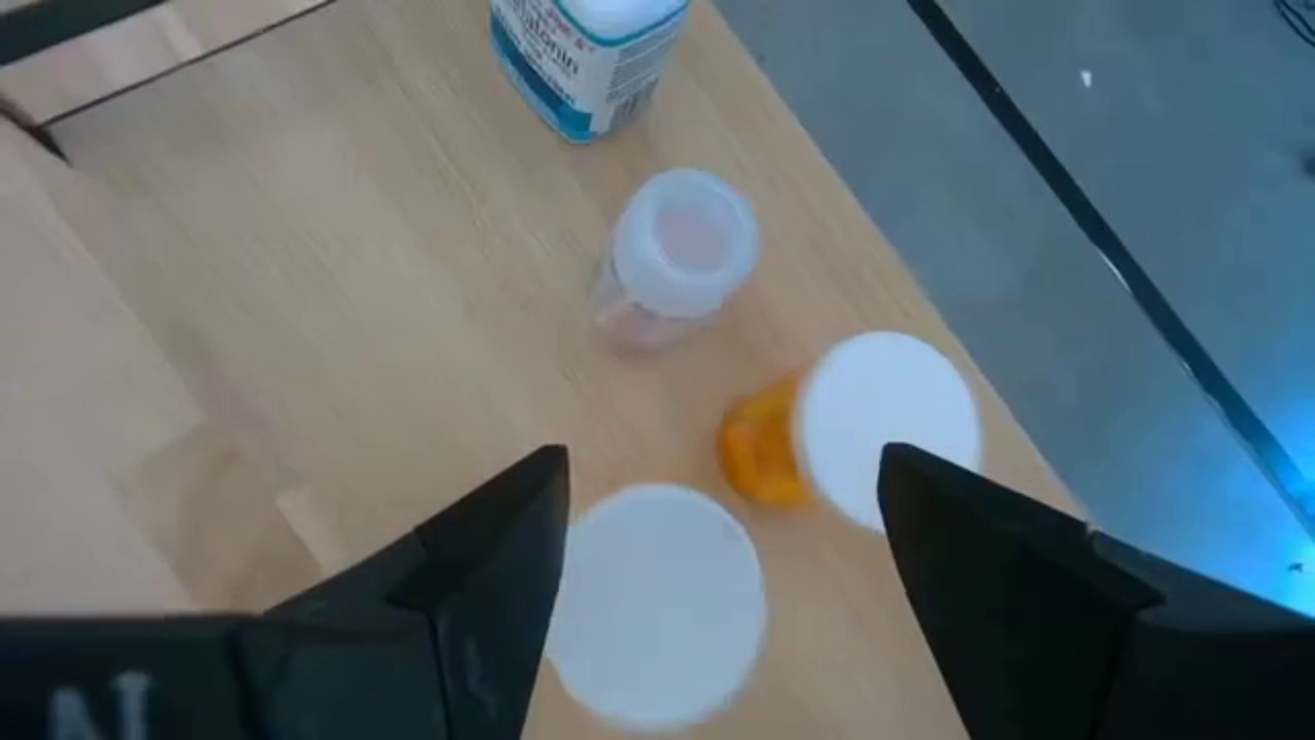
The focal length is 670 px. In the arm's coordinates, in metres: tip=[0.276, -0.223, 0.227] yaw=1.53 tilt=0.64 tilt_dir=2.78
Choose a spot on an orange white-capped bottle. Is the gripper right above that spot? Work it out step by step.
Orange white-capped bottle: pixel (843, 436)
Going straight down, the gripper lands at: (683, 487)
Gap right in the image ~ 0.038 m
Gap up in the image ~ 0.012 m
Image right, in the arm's axes = (cos(yaw), sin(yaw)) = (cos(1.53), sin(1.53)) = (0.041, 0.999)
Image up, in the arm's axes = (-sin(yaw), cos(yaw)) = (-0.999, 0.041)
Move = gap right * image right + gap up * image up = 0.038 * (0.041, 0.999) + 0.012 * (-0.999, 0.041) = (-0.010, 0.038) m
New position = tip + move = (0.276, -0.223) + (-0.010, 0.038) = (0.266, -0.185) m
Length of the move = sqrt((-0.010)**2 + 0.038**2) = 0.039 m
Lined up (within 0.02 m)? 0.039 >= 0.02, so no
